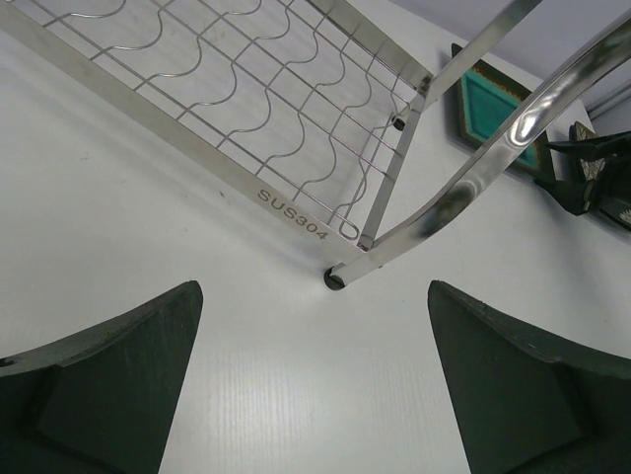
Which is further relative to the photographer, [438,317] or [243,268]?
[243,268]

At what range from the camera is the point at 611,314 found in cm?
57.9

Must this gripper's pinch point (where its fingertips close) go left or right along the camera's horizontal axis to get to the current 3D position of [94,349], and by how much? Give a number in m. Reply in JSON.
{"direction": "left", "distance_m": 0.047}

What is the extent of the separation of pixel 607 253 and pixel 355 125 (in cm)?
49.8

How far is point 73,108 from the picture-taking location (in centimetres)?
32.6

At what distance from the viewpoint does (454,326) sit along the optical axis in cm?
12.3

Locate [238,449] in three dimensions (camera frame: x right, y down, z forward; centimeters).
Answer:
(-6.0, 15.4, 28.7)

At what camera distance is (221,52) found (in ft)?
1.37

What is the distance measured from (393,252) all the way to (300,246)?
10.4 centimetres

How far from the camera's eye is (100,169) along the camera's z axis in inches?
12.49

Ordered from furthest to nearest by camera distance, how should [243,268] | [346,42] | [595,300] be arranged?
1. [595,300]
2. [346,42]
3. [243,268]

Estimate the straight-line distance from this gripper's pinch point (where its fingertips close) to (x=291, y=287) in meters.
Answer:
0.21

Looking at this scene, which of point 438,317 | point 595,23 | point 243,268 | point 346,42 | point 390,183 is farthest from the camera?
point 595,23

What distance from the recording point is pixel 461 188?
0.25m

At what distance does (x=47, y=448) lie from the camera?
0.223 feet

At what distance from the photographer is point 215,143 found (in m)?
0.37

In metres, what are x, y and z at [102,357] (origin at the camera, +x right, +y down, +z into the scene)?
(-0.046, 0.024, 0.082)

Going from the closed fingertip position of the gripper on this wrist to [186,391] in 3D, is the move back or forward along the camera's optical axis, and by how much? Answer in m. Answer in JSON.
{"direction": "forward", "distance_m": 0.137}

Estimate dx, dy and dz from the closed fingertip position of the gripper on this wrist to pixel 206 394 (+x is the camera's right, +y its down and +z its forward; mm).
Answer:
(-83, 97, 142)

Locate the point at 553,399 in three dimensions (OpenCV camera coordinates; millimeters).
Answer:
(44, 29, 71)

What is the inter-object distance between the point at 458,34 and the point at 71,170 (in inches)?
28.15

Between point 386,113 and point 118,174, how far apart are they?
1.115 feet

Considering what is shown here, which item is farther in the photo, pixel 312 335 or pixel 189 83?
pixel 189 83

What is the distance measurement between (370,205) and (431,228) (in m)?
0.16

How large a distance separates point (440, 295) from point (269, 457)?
0.23 m

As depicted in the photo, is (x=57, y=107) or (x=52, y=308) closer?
(x=52, y=308)

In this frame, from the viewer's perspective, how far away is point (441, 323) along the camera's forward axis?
13.5cm
